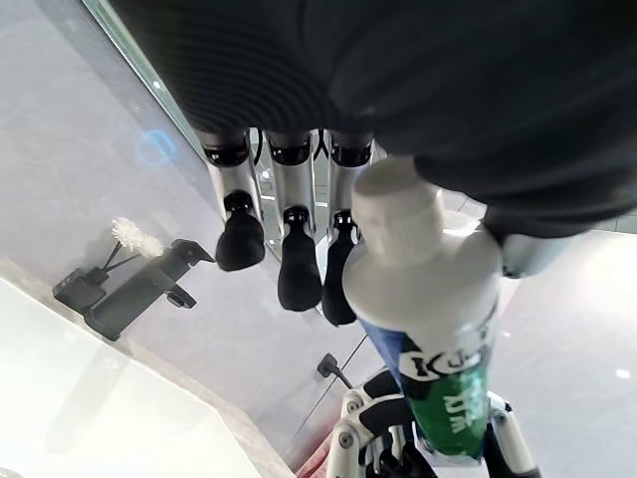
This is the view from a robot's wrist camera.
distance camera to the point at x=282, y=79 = 0.06 m
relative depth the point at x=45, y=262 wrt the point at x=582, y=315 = -0.63 m
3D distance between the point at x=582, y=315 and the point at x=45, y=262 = 1.43 m
